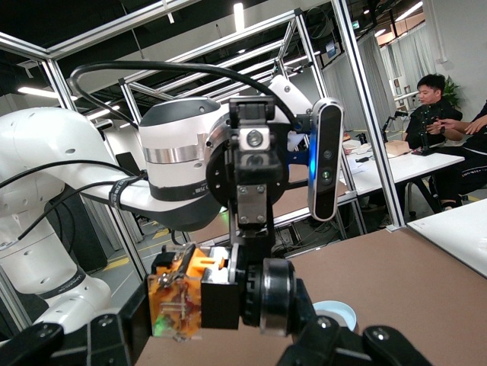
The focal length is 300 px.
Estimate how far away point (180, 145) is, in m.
0.295
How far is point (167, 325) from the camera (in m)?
0.136
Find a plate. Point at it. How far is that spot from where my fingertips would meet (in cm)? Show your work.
Where the fingertips would meet: at (225, 291), depth ≈ 16.4 cm
Plate: at (338, 308), depth ≈ 88.9 cm
Ahead = object depth − fingertip depth = 88.9 − 16.4 = 72.5 cm
Right of the fingertips ≈ 29.5 cm
Down from the fingertips ≈ 31.7 cm
Straight-line distance = √(ahead² + right² + down²) = √(72.5² + 29.5² + 31.7²) = 84.4 cm
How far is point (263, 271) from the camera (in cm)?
14.2
